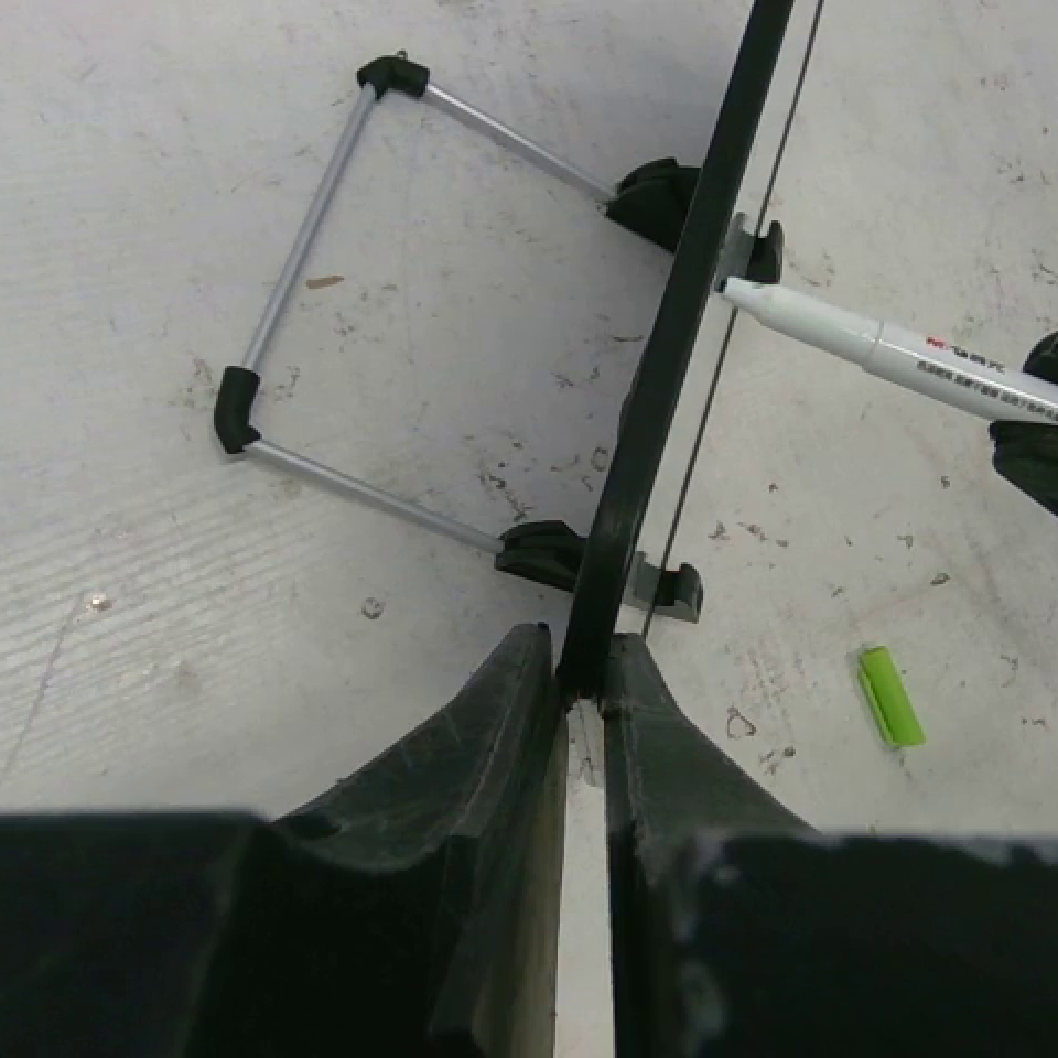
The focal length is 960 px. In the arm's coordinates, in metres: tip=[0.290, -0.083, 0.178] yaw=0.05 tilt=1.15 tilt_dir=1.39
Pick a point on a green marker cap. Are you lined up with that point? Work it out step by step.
Green marker cap: at (887, 697)
Going straight down, the gripper lands at: (357, 696)
Offset right in the image ≈ 0.208 m
Offset up in the image ≈ 0.006 m
Image right, in the arm's axes = (cos(yaw), sin(yaw)) = (cos(0.05), sin(0.05)) = (0.999, 0.050)
Image up, in the arm's axes = (-sin(yaw), cos(yaw)) = (-0.050, 0.999)
Move = offset right · image right + offset up · image up = 0.208 · (0.999, 0.050) + 0.006 · (-0.050, 0.999) = (0.207, 0.016) m
Target = tip + move = (0.290, -0.083) + (0.207, 0.016) = (0.497, -0.067) m
Length of the move = √(0.207² + 0.016²) = 0.208 m
Lined up (within 0.02 m)? 0.208 ≥ 0.02, so no
